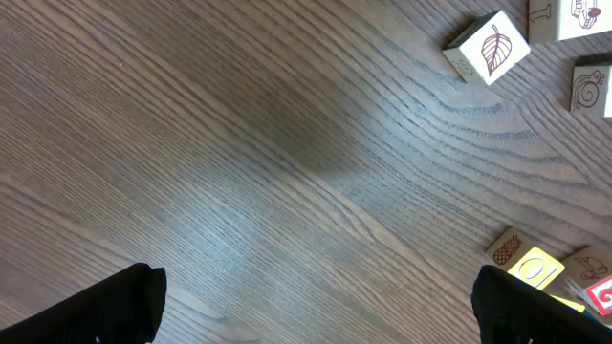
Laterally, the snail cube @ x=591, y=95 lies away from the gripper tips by 17.8 centimeters to the right.
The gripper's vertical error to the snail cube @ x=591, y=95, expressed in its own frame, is 3.2 centimeters up.
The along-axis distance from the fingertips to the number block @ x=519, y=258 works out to 9.8 centimeters.
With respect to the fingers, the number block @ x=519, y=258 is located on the right.
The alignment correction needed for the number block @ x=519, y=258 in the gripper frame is 15.1 centimeters to the right and 7.7 centimeters down.
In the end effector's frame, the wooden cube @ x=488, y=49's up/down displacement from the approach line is 5.8 centimeters up.
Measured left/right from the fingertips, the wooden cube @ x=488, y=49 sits 10.5 centimeters to the right.
